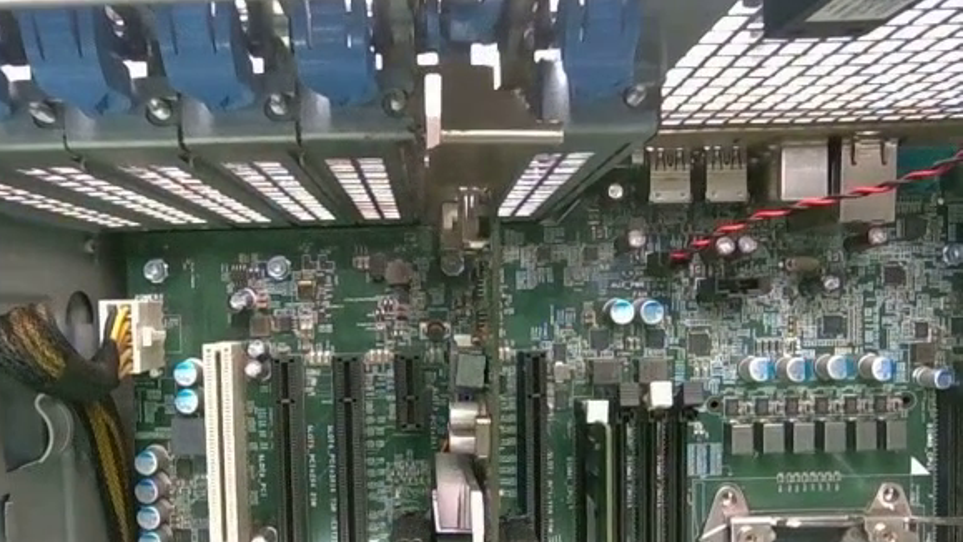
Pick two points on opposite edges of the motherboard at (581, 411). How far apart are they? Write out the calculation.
True size ≈ 27.9 cm
Edge pixels: (136, 385), (950, 434)
Size in the image = √((950 - 136)² + (434 - 385)²) = 815 px
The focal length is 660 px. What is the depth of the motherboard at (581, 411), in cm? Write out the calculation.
Distance = focal length · true size / size in the image = 660 · 27.9 / 815 = 22.6 cm
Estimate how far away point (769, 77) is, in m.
0.145
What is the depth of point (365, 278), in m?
0.222
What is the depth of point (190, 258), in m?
0.222
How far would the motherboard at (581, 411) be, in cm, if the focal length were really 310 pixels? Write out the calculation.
Distance = focal length · true size / size in the image = 310 · 27.9 / 815 = 10.6 cm
